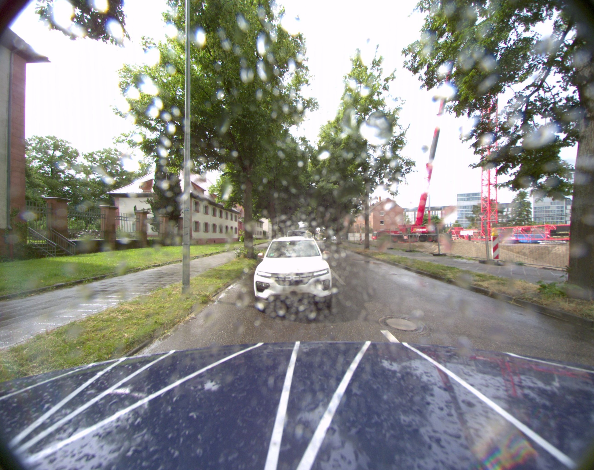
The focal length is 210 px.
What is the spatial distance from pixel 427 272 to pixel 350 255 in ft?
26.2

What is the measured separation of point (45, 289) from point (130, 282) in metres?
1.81

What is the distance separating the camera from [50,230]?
13.0 meters

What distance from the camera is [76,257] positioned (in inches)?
502

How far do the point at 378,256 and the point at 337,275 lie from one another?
7.24m

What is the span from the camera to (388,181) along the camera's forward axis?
720 inches

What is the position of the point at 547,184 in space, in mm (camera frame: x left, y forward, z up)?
(-7052, 5910, 1505)

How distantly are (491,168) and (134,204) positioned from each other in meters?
36.6

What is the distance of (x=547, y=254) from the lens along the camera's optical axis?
26.6 m

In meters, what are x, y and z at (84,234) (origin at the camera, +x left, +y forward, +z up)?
(18.70, 18.24, 0.21)

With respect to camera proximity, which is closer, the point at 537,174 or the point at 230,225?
the point at 537,174

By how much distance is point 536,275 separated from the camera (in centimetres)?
730

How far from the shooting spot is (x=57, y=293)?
5.45 m

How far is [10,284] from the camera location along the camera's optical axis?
574 cm

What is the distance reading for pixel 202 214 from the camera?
32493 mm

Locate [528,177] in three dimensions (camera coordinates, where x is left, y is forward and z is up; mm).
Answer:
(-6730, 6091, 1751)

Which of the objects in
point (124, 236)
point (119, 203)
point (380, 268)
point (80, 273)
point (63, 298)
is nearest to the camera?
point (63, 298)

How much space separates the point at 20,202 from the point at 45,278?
9810 mm

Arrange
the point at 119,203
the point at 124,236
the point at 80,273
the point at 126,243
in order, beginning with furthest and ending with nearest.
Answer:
the point at 119,203 → the point at 124,236 → the point at 126,243 → the point at 80,273

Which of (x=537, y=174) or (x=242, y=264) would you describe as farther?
(x=242, y=264)

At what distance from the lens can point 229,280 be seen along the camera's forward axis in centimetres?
753

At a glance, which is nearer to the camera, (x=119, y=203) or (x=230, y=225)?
(x=119, y=203)

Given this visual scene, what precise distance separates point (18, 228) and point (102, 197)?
108 feet
